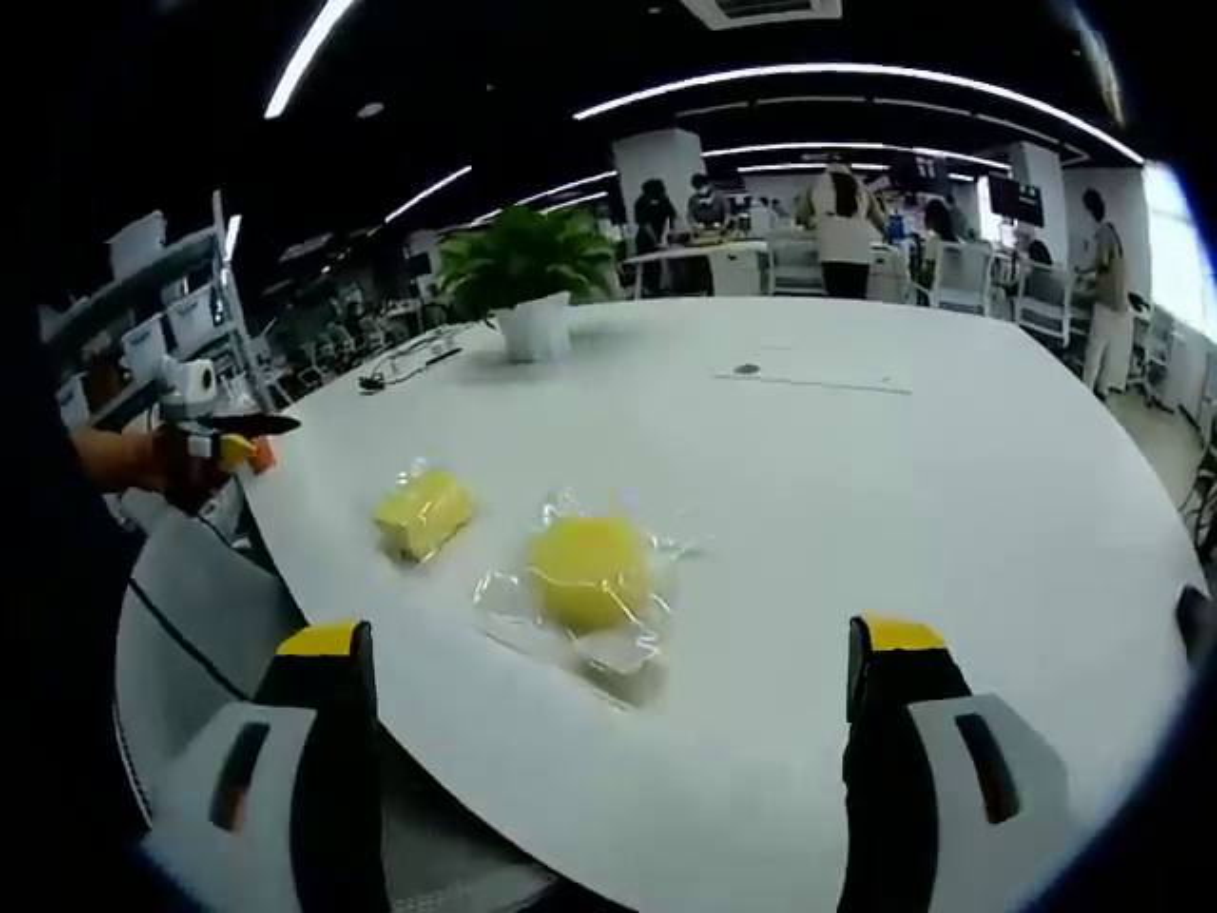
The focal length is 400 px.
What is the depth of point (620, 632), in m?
0.238
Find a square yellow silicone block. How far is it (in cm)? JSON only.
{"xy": [428, 508], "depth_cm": 35.3}
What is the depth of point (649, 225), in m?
3.675
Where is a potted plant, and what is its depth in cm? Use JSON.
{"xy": [518, 271], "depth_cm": 69.6}
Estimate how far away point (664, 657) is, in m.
0.220
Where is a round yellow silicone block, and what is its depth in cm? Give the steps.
Position in the image: (590, 560)
Edges: (537, 584), (646, 559)
Size in the image = √((646 - 537)² + (584 - 559)²) = 112 px
Actual size ≈ 7.3 cm
Distance from the camera = focal length · actual size / size in the image = 400 · 7.3 / 112 = 26.1 cm
